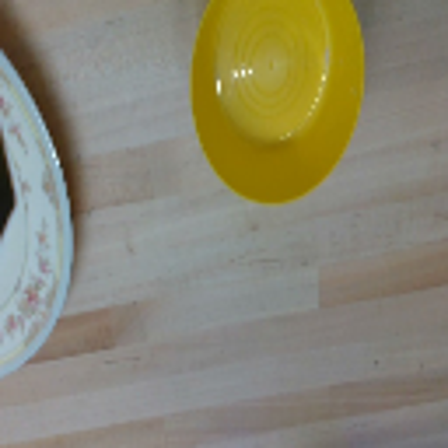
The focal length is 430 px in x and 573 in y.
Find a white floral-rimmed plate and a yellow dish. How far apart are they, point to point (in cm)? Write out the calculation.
White floral-rimmed plate: pixel (36, 243), depth ~ 36.9 cm
Yellow dish: pixel (278, 85), depth ~ 32.5 cm
Offset across the image ~ 21.9 cm
Depth offset = 36.9 - 32.5 = 4.4 cm
Distance = sqrt(offset across the image**2 + depth offset**2) = sqrt(21.9**2 + 4.4**2) = 22.3 cm
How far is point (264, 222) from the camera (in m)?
0.367
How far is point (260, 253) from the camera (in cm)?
37.7
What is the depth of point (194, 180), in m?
0.353
